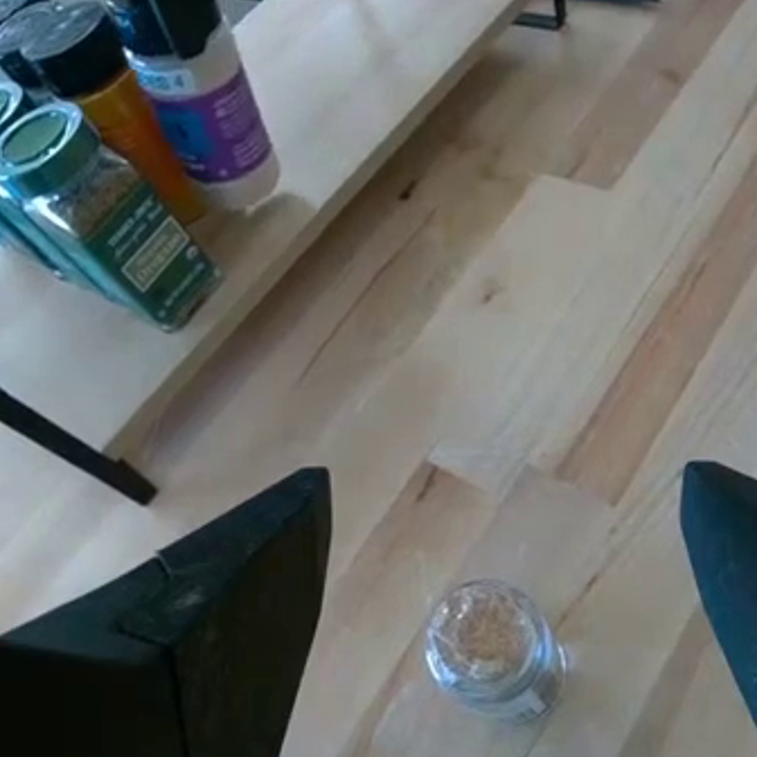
If each object's y is its pixel distance from the top edge of the image, which is farther from zero, the black lid at 73,52 or the green-lidded spice jar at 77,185?

The green-lidded spice jar

Reading the photo row by row from the bottom, which of the black lid at 73,52 or the green-lidded spice jar would you reach first?

The green-lidded spice jar

Is the black lid at 73,52 closer to the image's right edge than to its left edge?

No

